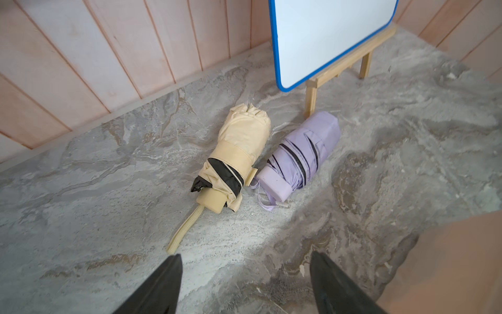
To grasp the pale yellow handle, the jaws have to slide left.
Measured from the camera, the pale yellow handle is 0.244 m away.
